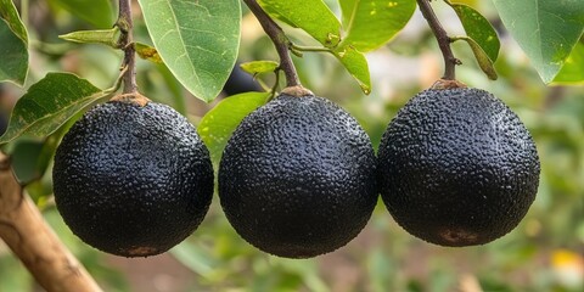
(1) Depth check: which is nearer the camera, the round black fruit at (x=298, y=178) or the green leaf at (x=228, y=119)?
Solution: round black fruit
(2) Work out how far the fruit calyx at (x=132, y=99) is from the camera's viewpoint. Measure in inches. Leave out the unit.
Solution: 28
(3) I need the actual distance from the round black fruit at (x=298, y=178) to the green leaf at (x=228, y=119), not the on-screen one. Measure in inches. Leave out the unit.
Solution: 5
